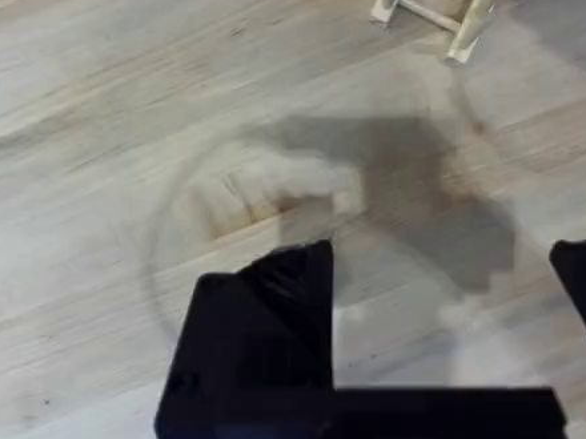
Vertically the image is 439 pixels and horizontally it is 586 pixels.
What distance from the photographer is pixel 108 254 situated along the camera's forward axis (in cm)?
40.6

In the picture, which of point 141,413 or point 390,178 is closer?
point 390,178

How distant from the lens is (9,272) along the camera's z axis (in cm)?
41.1

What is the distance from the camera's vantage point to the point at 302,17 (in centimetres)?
38.4

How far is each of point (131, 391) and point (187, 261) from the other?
11.8cm

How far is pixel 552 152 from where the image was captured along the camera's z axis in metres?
0.379

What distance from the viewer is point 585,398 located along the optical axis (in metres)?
0.392

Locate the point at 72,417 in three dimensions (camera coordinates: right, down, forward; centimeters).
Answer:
(-18.0, 16.3, 41.7)

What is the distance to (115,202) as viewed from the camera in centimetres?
40.3

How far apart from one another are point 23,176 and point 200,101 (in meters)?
0.153

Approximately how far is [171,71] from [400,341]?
0.286 metres

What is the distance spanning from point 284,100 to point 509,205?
20.2cm

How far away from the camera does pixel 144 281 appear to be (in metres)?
0.406

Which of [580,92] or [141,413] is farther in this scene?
[141,413]

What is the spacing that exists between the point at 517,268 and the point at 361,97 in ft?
0.623

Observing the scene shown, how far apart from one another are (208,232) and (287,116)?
0.371 ft

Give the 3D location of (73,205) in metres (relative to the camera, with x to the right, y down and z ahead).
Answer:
(-0.174, -0.011, 0.405)

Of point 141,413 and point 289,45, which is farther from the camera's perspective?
point 141,413

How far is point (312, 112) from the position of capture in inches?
15.30

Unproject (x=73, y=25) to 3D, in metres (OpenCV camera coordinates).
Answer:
(-0.170, -0.152, 0.395)

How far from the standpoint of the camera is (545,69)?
375mm
